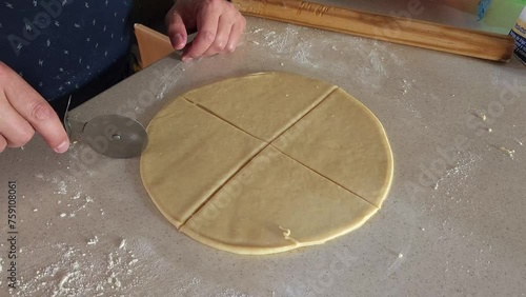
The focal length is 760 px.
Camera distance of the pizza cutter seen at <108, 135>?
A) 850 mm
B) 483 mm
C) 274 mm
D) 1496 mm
A

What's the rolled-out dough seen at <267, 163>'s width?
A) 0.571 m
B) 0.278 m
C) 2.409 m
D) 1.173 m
B

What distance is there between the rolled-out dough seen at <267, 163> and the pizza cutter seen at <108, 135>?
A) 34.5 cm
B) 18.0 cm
B

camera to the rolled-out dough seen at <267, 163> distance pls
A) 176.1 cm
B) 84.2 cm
B

